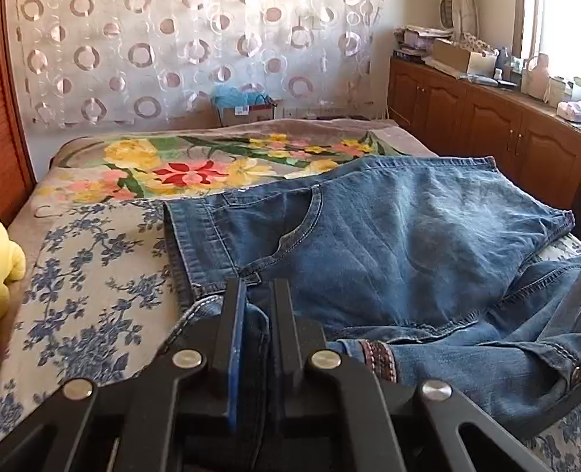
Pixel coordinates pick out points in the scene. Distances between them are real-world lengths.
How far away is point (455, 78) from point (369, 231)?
170.1cm

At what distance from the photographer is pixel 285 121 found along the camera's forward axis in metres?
1.42

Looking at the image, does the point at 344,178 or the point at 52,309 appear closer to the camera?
the point at 52,309

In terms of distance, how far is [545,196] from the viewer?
125.7cm

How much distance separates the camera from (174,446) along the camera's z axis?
55 mm

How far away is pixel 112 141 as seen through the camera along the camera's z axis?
1.20 m

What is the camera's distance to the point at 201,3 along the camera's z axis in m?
1.61

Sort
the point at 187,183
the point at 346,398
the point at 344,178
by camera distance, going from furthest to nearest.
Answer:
the point at 187,183 > the point at 344,178 > the point at 346,398

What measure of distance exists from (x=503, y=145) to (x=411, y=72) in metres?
0.84

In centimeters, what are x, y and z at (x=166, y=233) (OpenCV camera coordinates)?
(-13.6, -0.1, 37.9)

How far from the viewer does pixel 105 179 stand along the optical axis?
99.0 centimetres

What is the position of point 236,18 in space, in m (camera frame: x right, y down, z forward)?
(-0.290, -1.218, 1.730)

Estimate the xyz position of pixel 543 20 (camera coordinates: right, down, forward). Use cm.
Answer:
(150.7, -116.6, 138.4)

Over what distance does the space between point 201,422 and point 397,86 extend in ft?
8.01

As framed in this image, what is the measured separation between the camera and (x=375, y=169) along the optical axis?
0.46m

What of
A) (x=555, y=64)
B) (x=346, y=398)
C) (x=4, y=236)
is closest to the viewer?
(x=346, y=398)

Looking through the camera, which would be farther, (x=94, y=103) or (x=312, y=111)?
(x=312, y=111)

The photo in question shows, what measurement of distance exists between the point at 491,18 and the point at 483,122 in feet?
2.57

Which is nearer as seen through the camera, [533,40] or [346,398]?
[346,398]

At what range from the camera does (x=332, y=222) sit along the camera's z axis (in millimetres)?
365

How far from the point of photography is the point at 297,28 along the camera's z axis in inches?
72.68

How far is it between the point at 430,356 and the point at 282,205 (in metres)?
0.28

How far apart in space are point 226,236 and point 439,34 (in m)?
2.13
